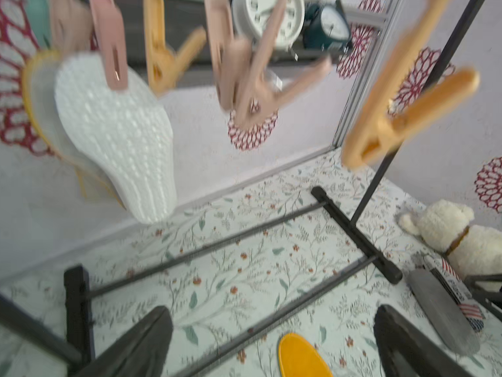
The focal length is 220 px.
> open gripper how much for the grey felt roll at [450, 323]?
6.5 cm.
